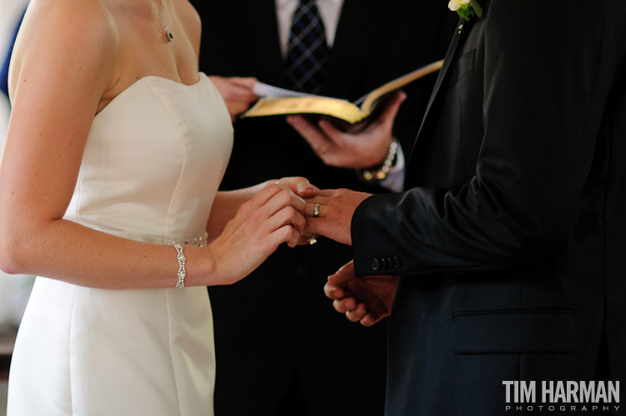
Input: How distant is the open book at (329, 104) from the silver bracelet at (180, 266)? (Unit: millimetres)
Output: About 484mm apart.
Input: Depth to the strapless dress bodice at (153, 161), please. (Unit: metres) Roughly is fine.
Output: It's roughly 1.34m from the lens.
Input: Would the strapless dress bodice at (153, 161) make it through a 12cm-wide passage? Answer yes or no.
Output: No
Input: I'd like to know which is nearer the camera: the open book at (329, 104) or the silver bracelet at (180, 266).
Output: The silver bracelet is nearer the lens.
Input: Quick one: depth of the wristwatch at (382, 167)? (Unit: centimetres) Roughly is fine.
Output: Roughly 184cm.
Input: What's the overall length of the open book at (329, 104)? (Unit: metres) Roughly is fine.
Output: I'd put the open book at (329, 104) at 0.34m.
